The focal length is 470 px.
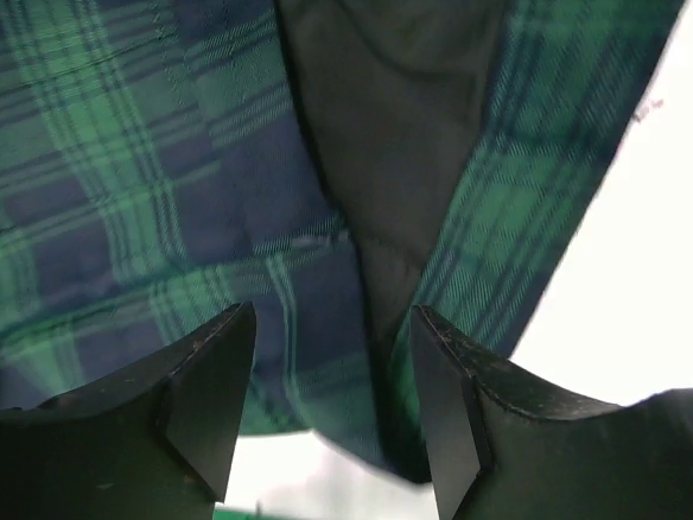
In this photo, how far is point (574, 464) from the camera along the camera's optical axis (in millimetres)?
48

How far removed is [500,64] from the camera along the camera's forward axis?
14.5 centimetres

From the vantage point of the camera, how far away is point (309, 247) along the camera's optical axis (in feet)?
0.581

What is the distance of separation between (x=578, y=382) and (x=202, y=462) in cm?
15.8

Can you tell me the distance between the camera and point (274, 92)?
15.8 cm

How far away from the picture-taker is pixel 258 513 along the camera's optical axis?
25.1 centimetres

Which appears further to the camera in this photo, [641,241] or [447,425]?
[641,241]

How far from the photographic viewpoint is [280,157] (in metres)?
0.165

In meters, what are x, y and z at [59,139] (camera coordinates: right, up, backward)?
(-0.116, 0.049, -0.187)

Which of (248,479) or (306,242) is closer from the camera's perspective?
(306,242)

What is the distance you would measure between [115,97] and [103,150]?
2.2 centimetres

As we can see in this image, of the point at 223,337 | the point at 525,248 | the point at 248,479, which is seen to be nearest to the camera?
the point at 223,337

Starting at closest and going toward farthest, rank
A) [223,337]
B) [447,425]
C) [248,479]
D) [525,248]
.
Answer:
[447,425]
[223,337]
[525,248]
[248,479]

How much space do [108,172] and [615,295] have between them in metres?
0.208

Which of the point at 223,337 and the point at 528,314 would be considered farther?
the point at 528,314

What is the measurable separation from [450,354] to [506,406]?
0.032 m

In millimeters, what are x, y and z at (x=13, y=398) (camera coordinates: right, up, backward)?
(-163, -68, -225)

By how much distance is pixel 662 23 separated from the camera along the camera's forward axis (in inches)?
4.97

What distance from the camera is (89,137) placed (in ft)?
0.607

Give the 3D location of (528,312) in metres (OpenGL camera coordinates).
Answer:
(0.062, -0.018, -0.157)

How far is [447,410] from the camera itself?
3.62 inches

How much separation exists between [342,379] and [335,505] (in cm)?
11.0

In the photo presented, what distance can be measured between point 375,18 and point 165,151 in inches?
3.68
